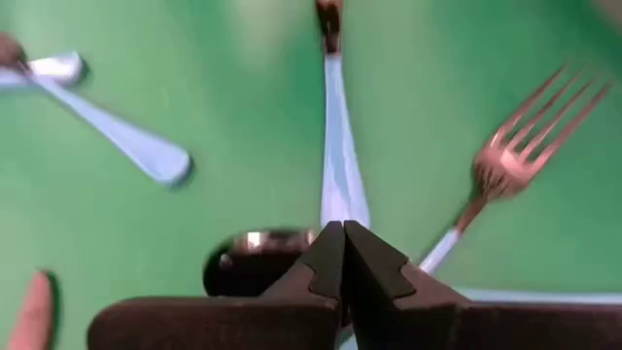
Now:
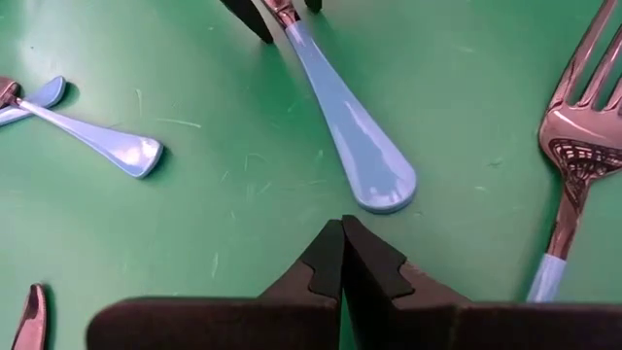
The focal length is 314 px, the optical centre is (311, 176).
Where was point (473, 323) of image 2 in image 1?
on the gripper
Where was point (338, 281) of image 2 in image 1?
on the gripper
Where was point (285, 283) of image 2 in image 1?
on the gripper
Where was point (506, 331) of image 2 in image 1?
on the gripper
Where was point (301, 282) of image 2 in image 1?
on the gripper
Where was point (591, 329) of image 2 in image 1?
on the gripper
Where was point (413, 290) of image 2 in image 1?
on the gripper
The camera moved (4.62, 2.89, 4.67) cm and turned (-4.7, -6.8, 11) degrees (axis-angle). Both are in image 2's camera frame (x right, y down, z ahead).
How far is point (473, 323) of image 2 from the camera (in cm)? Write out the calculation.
Same point in image 1: it moves with the camera, so can't triangulate
Depth by eye ≈ 3.5 cm
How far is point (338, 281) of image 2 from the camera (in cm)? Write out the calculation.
Same point in image 1: it moves with the camera, so can't triangulate
Depth by eye ≈ 6.5 cm
